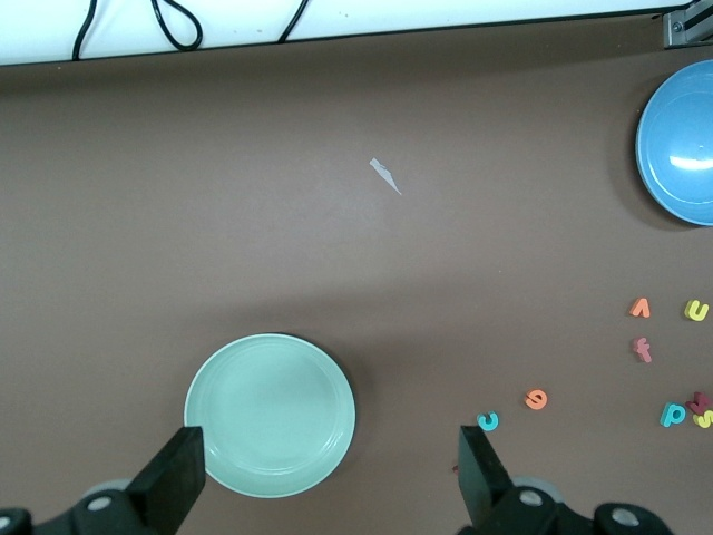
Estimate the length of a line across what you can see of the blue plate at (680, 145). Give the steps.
Physical span ≈ 16.5 cm
Edge pixels: (674, 74), (674, 214)
Span in the image = 214 - 74 = 140 px
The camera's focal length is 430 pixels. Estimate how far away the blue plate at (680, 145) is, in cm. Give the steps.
Depth = focal length × physical span / span in the image = 430 × 16.5 / 140 = 50.7 cm
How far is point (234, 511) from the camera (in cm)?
53.3
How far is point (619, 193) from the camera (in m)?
0.532
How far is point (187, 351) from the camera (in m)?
0.517
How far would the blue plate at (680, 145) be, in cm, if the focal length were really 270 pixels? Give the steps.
Depth = focal length × physical span / span in the image = 270 × 16.5 / 140 = 31.8 cm
